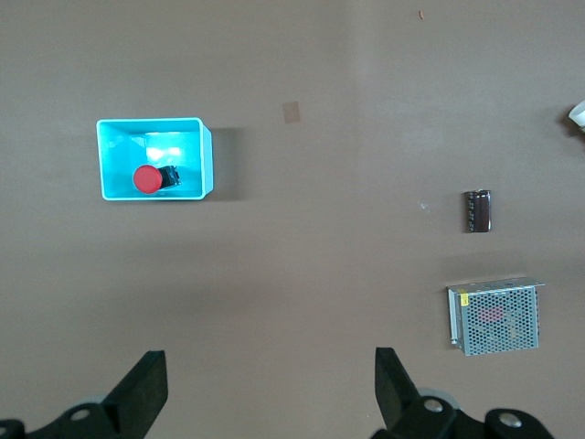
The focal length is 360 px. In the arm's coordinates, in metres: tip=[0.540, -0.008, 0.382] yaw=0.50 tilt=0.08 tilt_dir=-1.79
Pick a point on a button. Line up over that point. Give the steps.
Button: at (147, 178)
Where the gripper would land: (301, 227)
Error right in the image ≈ -0.200 m
Error up in the image ≈ 0.080 m
Image right, in the arm's axes = (cos(yaw), sin(yaw)) = (cos(0.50), sin(0.50)) = (0.878, 0.479)
Image up, in the arm's axes = (-sin(yaw), cos(yaw)) = (-0.479, 0.878)
Move = error right × image right + error up × image up = -0.200 × (0.878, 0.479) + 0.080 × (-0.479, 0.878) = (-0.214, -0.026) m
New position = tip + move = (0.540, -0.008) + (-0.214, -0.026) = (0.326, -0.034) m
Length of the move = √((-0.214)² + (-0.026)²) = 0.216 m
Lined up before the move (within 0.02 m)? 0.216 ≥ 0.02, so no
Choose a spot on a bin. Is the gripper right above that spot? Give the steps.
Bin: at (206, 160)
Where the gripper would land: (301, 227)
Error right in the image ≈ -0.127 m
Error up in the image ≈ 0.103 m
Image right, in the arm's axes = (cos(yaw), sin(yaw)) = (cos(0.50), sin(0.50)) = (0.878, 0.479)
Image up, in the arm's axes = (-sin(yaw), cos(yaw)) = (-0.479, 0.878)
Move = error right × image right + error up × image up = -0.127 × (0.878, 0.479) + 0.103 × (-0.479, 0.878) = (-0.161, 0.030) m
New position = tip + move = (0.540, -0.008) + (-0.161, 0.030) = (0.379, 0.022) m
Length of the move = √((-0.161)² + 0.030²) = 0.164 m
Lined up (within 0.02 m)? 0.164 ≥ 0.02, so no
